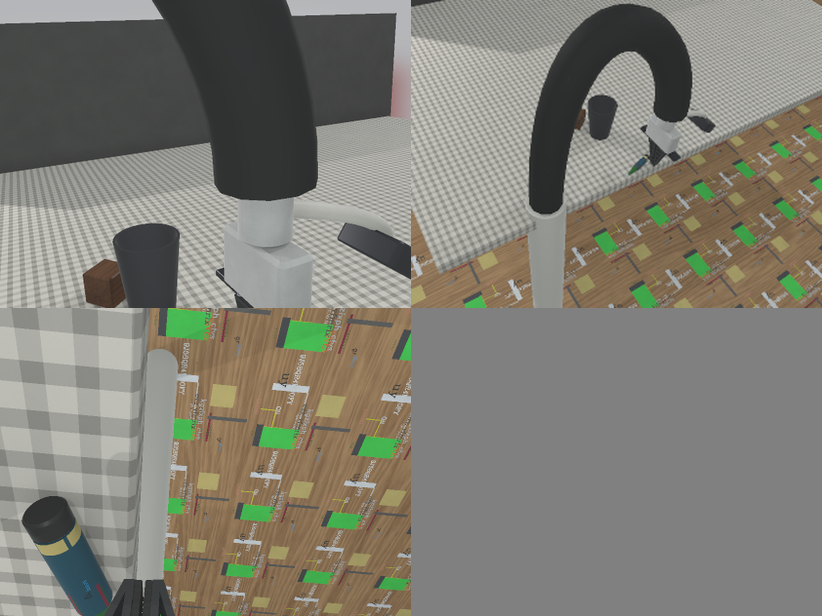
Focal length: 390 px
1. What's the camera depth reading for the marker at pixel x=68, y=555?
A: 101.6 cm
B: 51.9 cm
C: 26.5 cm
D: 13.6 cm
D
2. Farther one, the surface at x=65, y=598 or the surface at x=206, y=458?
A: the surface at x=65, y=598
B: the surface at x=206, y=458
B
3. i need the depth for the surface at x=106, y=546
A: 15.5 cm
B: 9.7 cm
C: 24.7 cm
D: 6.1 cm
A
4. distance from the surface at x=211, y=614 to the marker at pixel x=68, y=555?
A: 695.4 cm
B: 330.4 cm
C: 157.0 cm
C
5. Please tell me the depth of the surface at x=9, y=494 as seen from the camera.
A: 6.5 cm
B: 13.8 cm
B
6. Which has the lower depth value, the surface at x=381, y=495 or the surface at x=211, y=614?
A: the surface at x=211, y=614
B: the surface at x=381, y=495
B
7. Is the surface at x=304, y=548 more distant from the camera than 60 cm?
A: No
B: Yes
B
